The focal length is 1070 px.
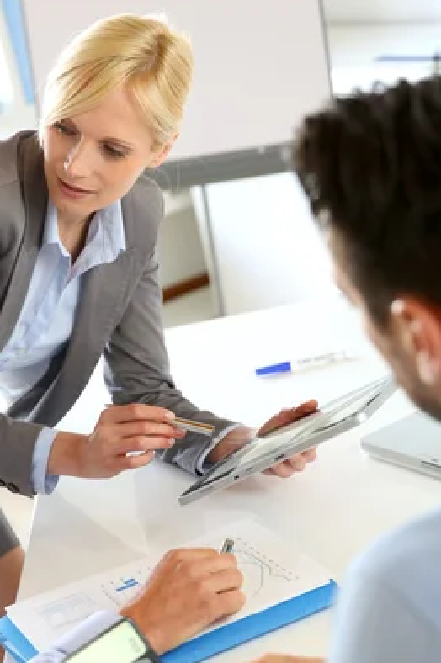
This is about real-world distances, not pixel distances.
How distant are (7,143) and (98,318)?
0.27 meters

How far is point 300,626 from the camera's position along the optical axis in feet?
3.42

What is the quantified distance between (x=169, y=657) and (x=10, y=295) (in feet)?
1.94

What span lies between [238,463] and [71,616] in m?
0.29

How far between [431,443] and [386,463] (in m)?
0.06

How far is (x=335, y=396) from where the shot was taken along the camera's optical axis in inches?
61.2

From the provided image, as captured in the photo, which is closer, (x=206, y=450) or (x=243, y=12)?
(x=206, y=450)

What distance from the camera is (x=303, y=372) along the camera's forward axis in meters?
1.66

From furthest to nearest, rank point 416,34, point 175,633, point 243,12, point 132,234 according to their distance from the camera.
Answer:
point 416,34 > point 243,12 > point 132,234 > point 175,633

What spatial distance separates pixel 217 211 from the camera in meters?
3.27

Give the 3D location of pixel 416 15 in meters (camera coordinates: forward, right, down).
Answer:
(3.06, 0.55, -0.88)

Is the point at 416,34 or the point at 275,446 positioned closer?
the point at 275,446

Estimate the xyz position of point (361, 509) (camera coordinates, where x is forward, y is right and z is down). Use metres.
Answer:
(1.26, 0.16, 0.21)

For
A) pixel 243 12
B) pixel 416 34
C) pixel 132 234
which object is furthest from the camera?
pixel 416 34

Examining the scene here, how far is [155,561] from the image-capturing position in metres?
1.17

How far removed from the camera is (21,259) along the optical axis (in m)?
1.40

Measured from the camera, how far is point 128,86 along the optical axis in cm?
138

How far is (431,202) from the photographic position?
60cm

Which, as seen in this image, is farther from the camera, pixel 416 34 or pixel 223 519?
pixel 416 34

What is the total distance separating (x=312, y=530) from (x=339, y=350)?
0.53m

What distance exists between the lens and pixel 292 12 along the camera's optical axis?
2.47m

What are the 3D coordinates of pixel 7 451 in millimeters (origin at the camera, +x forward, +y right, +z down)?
(1345, -269, 152)

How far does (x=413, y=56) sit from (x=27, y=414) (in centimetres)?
172
